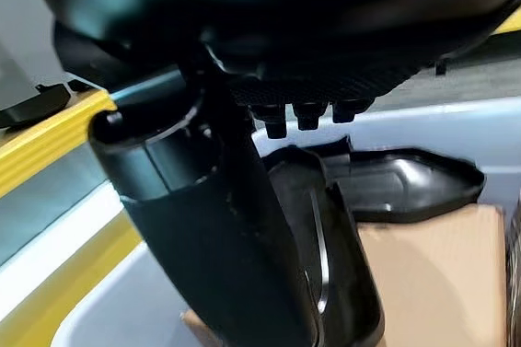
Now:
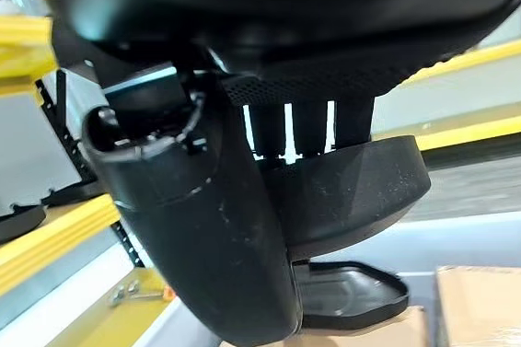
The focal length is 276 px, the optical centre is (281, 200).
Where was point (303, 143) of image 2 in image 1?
moved
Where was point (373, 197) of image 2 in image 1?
moved
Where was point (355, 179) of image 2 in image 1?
moved
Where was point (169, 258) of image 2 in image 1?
on the gripper
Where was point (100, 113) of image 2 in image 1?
on the gripper
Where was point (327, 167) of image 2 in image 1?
moved
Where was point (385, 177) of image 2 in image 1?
moved
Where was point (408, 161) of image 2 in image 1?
moved
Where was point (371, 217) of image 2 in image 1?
moved
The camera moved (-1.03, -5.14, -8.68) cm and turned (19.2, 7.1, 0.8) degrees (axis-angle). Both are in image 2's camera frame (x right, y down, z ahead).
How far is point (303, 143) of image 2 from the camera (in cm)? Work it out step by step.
Match in image 1: it moved, so can't triangulate
Estimated depth ≈ 11.9 cm
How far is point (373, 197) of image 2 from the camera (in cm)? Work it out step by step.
Match in image 1: it moved, so can't triangulate
Estimated depth ≈ 8.3 cm
